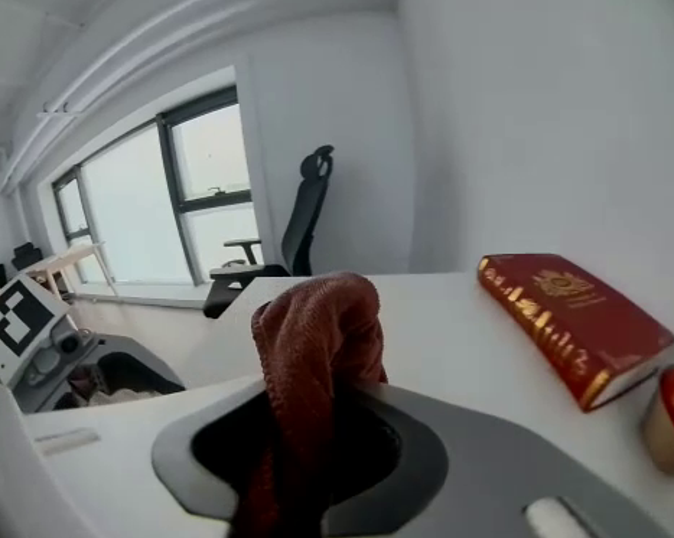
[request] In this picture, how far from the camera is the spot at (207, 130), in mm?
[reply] I'd say 1441 millimeters.
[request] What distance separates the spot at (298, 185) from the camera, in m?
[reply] Close to 1.353 meters.
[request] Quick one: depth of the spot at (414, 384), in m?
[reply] Its depth is about 0.199 meters.
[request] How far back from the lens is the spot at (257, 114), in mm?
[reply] The camera is 1172 millimeters from the spot at (257, 114).
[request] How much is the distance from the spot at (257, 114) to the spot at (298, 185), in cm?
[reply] About 54.8 centimeters apart.
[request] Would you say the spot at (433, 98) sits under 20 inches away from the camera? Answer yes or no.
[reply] no
